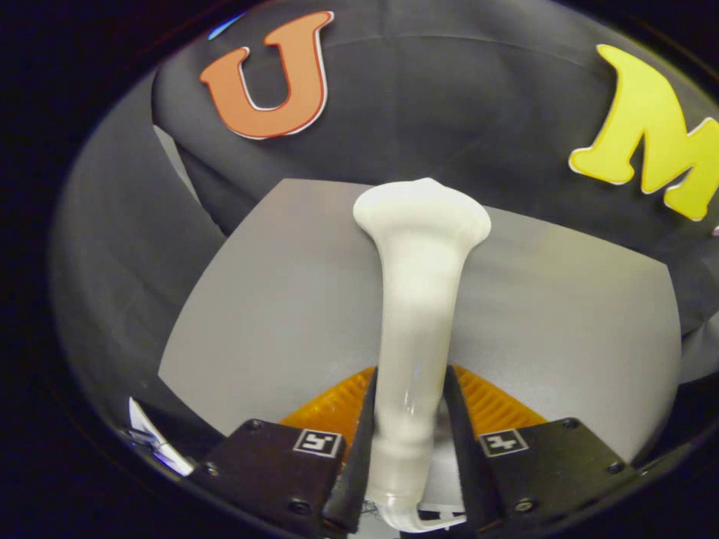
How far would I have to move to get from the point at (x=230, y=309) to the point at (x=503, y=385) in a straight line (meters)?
0.184 m

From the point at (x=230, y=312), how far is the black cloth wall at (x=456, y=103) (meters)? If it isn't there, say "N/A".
0.339 m

